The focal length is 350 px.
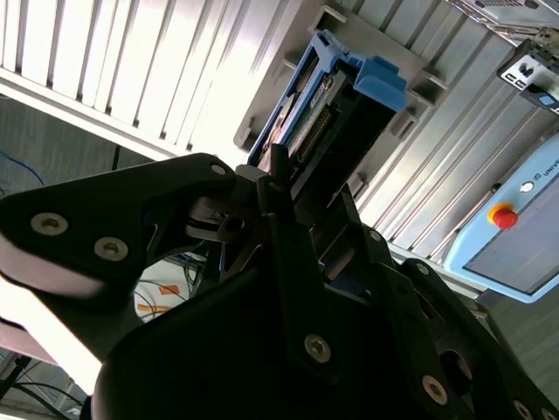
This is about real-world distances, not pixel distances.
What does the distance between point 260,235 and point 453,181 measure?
0.499m

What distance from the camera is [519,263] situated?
56.1 cm

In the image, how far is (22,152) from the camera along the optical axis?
1.421m

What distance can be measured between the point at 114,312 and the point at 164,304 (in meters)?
1.710

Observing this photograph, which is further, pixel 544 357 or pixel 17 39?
pixel 544 357

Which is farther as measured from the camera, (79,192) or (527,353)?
(527,353)

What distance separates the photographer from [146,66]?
1.457ft

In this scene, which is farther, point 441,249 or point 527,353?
point 527,353

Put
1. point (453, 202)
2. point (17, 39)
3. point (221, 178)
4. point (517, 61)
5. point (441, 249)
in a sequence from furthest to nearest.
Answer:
point (441, 249) → point (453, 202) → point (17, 39) → point (517, 61) → point (221, 178)

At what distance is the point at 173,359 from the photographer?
0.060 meters

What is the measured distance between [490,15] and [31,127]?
5.167ft

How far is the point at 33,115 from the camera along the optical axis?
4.383 feet

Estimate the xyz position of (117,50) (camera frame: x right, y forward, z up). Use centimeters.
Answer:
(-20.4, 43.4, 20.0)

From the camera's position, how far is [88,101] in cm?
46.9

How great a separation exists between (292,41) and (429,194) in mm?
303

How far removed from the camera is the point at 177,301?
1.628 metres

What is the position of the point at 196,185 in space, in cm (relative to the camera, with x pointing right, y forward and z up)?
(-2.4, 10.1, 0.7)

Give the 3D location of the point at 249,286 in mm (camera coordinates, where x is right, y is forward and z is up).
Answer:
(-7, 83, -19)

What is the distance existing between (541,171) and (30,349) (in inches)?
22.22

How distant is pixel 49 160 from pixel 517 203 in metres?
1.621

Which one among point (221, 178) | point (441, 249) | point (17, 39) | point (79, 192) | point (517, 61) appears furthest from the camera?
point (441, 249)

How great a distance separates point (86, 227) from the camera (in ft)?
0.238

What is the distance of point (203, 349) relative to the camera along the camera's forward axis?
0.211ft
